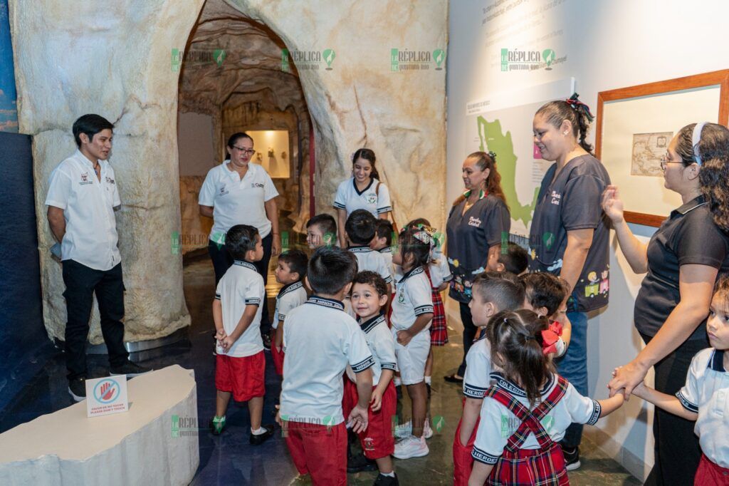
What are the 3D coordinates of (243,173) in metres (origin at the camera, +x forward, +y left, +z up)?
(4.28, 0.91, 0.52)

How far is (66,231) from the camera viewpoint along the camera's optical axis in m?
3.57

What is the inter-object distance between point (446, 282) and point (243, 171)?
177 cm

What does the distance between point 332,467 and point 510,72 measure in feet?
9.77

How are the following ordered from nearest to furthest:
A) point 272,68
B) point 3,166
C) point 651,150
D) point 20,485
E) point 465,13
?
point 20,485 < point 651,150 < point 3,166 < point 465,13 < point 272,68

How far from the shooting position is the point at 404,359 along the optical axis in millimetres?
2930

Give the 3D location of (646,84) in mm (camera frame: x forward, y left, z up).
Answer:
(2648, -1301, 732)

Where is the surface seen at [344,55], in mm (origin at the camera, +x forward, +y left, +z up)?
(5035, 178, 1642)

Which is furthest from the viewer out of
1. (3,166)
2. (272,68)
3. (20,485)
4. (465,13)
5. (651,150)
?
(272,68)

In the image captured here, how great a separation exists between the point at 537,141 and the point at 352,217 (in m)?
1.19

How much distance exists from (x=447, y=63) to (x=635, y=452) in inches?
147

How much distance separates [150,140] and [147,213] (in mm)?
576

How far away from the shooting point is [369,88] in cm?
513

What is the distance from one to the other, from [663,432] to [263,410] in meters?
2.31

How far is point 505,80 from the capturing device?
13.5 feet

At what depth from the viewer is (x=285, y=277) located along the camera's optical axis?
306cm

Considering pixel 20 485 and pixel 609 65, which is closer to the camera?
pixel 20 485

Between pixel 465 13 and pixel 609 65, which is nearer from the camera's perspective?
pixel 609 65

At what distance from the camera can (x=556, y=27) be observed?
339 centimetres

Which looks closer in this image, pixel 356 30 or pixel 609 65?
pixel 609 65

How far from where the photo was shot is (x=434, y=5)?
520cm

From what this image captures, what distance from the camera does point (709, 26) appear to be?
2.31m

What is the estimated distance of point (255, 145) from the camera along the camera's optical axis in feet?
39.9
